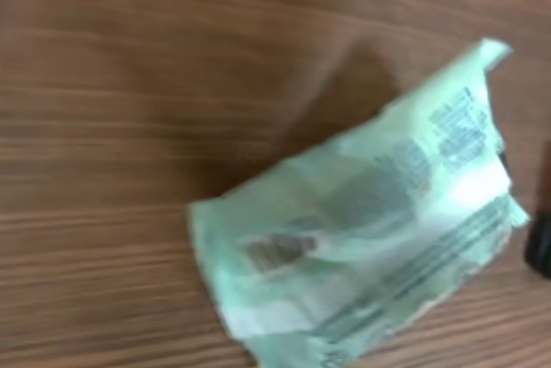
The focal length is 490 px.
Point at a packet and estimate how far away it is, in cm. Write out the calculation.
Location: (368, 227)
Edge pixels: (218, 313), (503, 152)
Size in the image = sqrt((503 - 218)**2 + (313 - 152)**2) = 327 px
Actual size ~ 11.3 cm
Depth = focal length * actual size / size in the image = 490 * 11.3 / 327 = 16.9 cm
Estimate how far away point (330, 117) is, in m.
0.177
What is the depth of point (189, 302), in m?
0.166
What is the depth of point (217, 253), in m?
0.158
